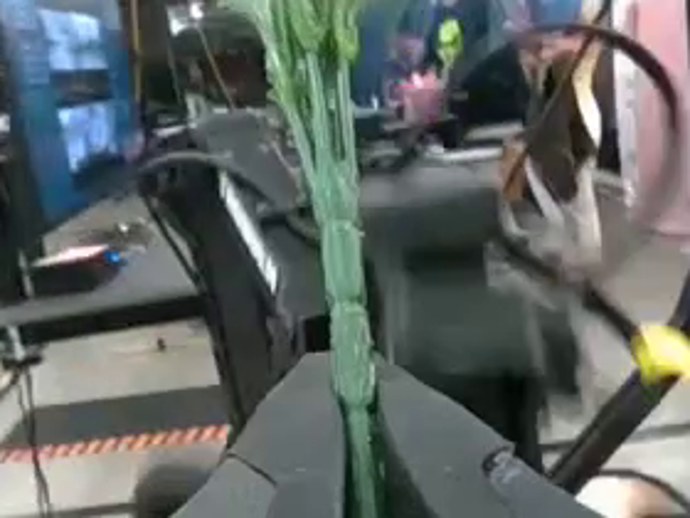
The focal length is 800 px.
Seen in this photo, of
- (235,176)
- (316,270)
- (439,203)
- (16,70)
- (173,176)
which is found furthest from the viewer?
(16,70)

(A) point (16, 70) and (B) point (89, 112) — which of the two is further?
(B) point (89, 112)

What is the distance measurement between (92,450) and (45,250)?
184.0 centimetres

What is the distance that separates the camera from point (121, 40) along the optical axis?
1581 mm

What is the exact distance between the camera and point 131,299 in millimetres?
1154

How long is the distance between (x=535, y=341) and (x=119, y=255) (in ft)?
3.798

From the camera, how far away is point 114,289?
1.215 meters

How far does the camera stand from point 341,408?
0.088 meters

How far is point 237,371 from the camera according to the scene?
61.8 cm

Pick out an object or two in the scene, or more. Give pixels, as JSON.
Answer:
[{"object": "green stem", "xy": [326, 183]}]

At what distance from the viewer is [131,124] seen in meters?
1.565

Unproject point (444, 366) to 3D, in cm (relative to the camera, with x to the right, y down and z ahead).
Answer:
(3.0, 3.2, 24.5)

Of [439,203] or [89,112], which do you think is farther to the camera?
[89,112]

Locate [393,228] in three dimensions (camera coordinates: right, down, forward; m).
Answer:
(0.016, -0.011, 0.287)

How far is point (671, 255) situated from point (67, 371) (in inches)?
112.11

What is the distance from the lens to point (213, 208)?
560 millimetres

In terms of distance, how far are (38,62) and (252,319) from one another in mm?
767

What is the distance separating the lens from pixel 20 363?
124.6 centimetres
